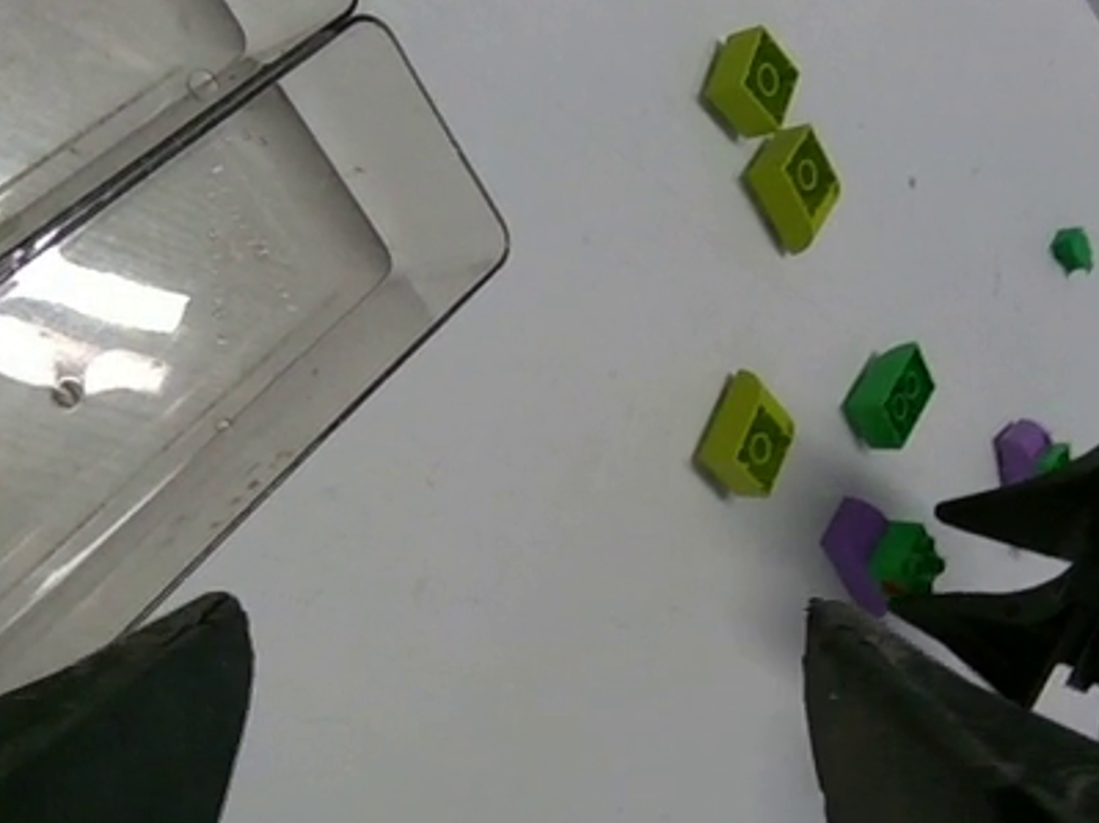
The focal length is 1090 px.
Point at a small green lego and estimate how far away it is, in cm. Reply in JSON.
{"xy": [750, 433], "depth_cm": 47.5}
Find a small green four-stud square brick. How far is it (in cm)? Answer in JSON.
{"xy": [750, 89], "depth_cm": 45.5}
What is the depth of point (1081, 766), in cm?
8.7
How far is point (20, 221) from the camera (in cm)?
28.3
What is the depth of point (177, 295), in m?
0.313
